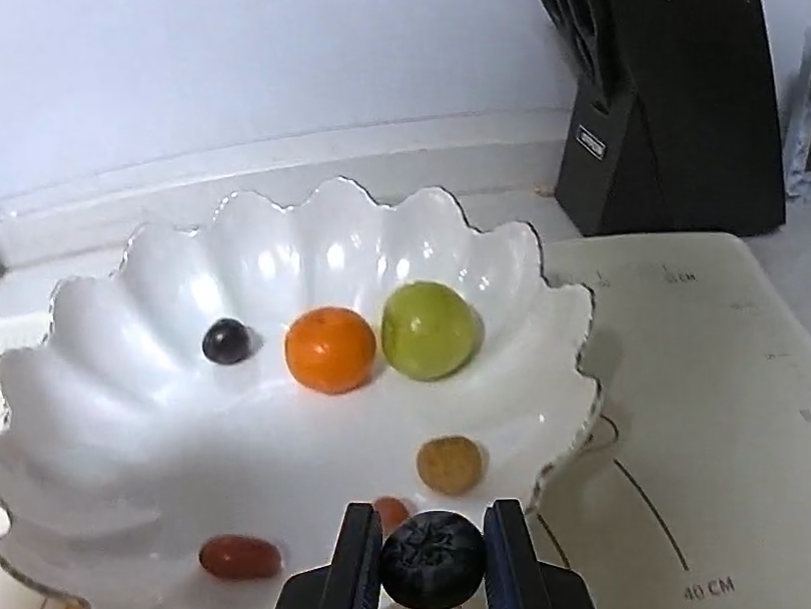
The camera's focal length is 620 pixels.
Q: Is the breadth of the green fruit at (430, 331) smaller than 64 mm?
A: yes
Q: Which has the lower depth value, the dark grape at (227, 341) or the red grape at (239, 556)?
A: The red grape is closer to the camera.
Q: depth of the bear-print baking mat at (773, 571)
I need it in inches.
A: The camera is 9.0 in from the bear-print baking mat at (773, 571).
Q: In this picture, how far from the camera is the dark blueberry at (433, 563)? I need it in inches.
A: 4.4 in, roughly.
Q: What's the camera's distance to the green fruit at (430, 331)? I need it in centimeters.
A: It's about 29.3 cm away.
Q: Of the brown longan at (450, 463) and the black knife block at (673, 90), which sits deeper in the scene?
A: That's the black knife block.
